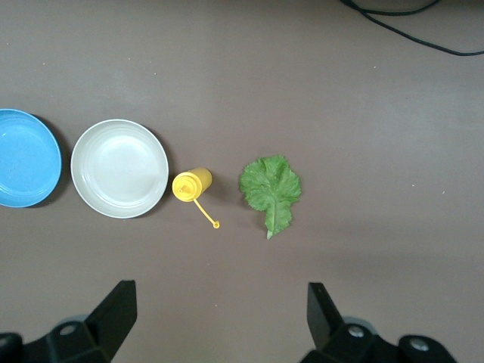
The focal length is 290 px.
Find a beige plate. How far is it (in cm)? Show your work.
Location: (120, 167)
Endpoints: (71, 158), (168, 179)
Size in the image = √((168 − 71)² + (179 − 158)²) = 99 px
True size ≈ 19.7 cm
Distance = focal length × true size ÷ size in the image = 290 × 19.7 ÷ 99 = 57.7 cm
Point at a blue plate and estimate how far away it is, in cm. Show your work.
Location: (23, 158)
Endpoints: (31, 115), (31, 206)
Size in the image = 206 − 115 = 91 px
True size ≈ 18.4 cm
Distance = focal length × true size ÷ size in the image = 290 × 18.4 ÷ 91 = 58.6 cm
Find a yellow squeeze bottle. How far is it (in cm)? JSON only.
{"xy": [190, 184], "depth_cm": 45.2}
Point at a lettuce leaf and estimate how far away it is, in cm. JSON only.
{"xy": [271, 187], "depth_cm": 58.7}
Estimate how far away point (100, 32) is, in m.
0.571
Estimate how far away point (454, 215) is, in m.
0.599
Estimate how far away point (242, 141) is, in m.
0.592
